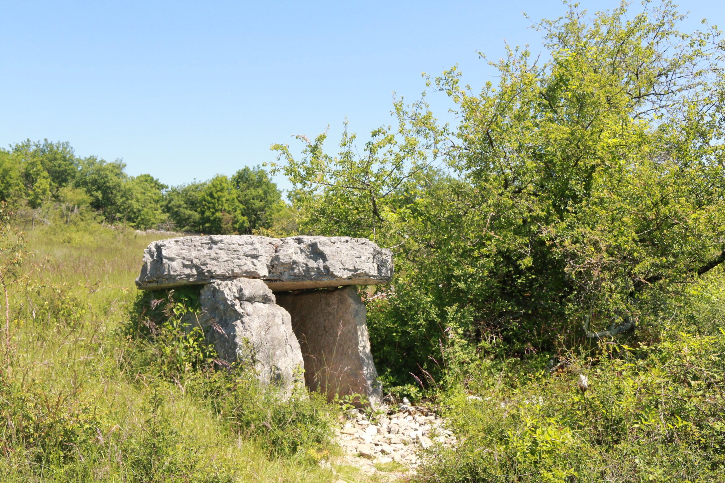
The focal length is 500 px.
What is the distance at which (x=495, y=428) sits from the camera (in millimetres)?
3893

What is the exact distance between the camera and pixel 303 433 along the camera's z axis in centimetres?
456

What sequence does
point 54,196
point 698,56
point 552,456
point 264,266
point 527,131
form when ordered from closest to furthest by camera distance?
point 552,456 < point 264,266 < point 527,131 < point 698,56 < point 54,196

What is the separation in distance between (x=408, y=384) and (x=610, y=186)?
375 cm

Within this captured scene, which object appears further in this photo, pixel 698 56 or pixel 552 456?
pixel 698 56

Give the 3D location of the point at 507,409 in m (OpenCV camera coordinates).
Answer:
(1.21, 1.40, 4.13)

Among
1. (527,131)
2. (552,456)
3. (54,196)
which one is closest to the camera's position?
(552,456)

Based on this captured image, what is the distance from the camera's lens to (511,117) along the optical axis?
7426 mm

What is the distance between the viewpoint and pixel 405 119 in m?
8.44

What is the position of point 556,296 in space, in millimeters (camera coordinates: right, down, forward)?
(2803, 788, 7176)

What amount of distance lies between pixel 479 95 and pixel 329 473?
579cm

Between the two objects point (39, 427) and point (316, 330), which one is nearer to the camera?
point (39, 427)

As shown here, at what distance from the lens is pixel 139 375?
4.97 m

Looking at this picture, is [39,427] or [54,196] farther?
[54,196]

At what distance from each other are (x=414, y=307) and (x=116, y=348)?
363 centimetres

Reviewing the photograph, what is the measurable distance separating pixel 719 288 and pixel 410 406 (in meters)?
4.46

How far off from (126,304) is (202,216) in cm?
3892

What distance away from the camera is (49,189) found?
36.5 metres

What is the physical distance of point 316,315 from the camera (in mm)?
6852

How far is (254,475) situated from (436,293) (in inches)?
151

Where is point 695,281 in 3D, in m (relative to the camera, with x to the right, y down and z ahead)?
(4.34, 0.53, 6.47)

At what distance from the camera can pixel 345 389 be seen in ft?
20.8

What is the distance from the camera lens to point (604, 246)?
6066 millimetres
